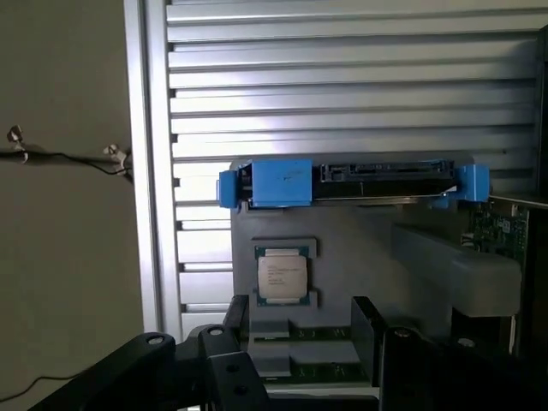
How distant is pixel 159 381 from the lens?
0.094m

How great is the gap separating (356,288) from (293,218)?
0.277 ft

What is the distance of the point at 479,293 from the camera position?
16.1 cm

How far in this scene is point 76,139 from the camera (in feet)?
3.681

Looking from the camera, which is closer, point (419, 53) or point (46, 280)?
point (419, 53)

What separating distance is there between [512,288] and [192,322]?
0.252m

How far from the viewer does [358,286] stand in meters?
0.300

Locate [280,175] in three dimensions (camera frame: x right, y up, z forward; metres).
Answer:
(0.003, 0.014, 0.143)

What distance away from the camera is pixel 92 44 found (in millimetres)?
1091

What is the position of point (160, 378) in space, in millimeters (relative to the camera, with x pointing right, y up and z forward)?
(-32, -48, 94)

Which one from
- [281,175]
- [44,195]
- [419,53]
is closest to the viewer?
[281,175]

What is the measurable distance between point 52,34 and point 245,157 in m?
1.185

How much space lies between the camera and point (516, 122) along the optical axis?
29.2cm

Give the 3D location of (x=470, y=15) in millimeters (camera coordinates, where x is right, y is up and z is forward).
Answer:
(167, 165, 283)

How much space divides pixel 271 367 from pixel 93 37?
121.3cm

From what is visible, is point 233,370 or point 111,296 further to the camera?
point 111,296

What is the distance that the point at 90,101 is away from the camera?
3.627 feet

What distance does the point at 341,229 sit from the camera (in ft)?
0.969

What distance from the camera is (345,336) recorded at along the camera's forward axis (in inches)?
11.74

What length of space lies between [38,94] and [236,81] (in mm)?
1151

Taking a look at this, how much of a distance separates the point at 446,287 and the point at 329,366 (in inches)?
6.41

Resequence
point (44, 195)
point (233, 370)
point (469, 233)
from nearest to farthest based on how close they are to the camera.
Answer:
1. point (233, 370)
2. point (469, 233)
3. point (44, 195)

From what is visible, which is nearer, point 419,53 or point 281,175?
point 281,175
